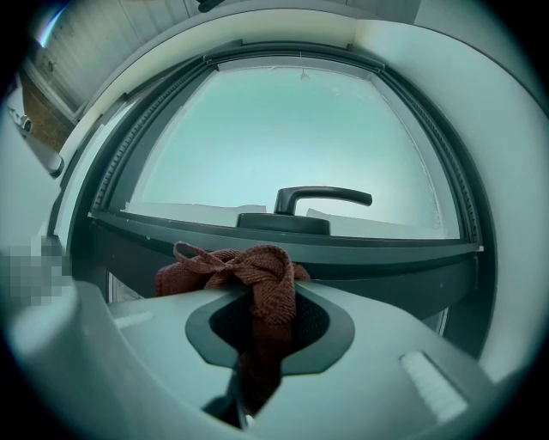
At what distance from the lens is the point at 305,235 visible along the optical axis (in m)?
0.12

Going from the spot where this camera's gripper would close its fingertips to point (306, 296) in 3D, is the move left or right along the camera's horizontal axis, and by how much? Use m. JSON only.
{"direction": "right", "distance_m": 0.027}

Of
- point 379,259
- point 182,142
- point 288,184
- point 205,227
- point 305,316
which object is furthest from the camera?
point 182,142

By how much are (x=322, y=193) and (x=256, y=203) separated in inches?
3.90

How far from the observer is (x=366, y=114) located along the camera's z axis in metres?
0.27

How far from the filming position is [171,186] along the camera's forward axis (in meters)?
0.23

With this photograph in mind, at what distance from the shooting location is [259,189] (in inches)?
8.20

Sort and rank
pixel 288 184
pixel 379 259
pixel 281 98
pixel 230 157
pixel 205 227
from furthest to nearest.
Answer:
pixel 281 98 → pixel 230 157 → pixel 288 184 → pixel 205 227 → pixel 379 259

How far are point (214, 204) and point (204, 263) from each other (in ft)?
0.44

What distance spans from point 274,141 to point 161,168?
0.895 feet

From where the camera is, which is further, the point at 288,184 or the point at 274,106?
the point at 274,106

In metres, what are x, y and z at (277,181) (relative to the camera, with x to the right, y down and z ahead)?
(0.006, -0.056, 0.211)

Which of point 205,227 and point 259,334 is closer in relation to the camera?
point 259,334

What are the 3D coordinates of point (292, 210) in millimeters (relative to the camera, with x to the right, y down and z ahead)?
(24, -6, 159)

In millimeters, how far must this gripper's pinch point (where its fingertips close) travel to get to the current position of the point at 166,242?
103

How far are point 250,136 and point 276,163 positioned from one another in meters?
0.10

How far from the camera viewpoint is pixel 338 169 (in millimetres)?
214

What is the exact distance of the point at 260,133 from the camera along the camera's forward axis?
0.25 m

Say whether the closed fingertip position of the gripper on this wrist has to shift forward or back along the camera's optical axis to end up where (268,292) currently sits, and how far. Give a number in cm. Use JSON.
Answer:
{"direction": "back", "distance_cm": 3.2}

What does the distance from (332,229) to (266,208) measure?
10.3cm

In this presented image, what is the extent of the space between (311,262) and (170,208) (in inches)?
10.17

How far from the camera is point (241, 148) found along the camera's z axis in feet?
0.78

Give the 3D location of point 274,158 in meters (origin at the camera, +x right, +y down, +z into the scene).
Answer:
(0.002, -0.104, 0.226)

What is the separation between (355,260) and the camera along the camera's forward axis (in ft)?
0.33

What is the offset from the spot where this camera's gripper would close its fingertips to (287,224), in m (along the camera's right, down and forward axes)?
(0.023, -0.043, 0.040)

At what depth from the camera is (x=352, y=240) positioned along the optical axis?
117mm

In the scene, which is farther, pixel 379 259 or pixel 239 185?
pixel 239 185
